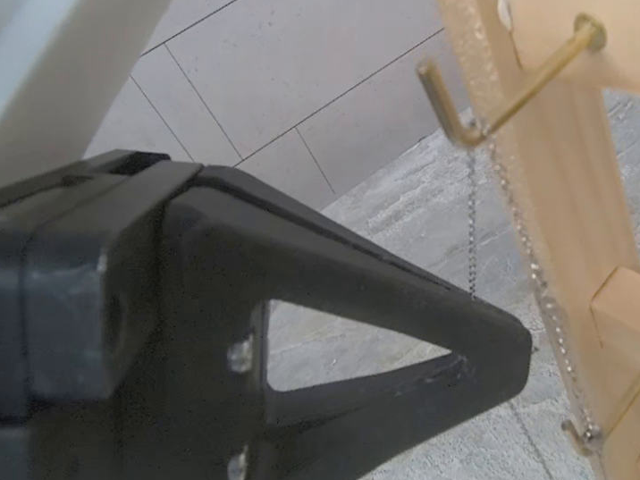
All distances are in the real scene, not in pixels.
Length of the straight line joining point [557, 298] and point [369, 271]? roughly 6.0 cm
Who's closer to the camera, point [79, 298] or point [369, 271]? point [79, 298]
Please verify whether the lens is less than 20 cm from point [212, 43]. no
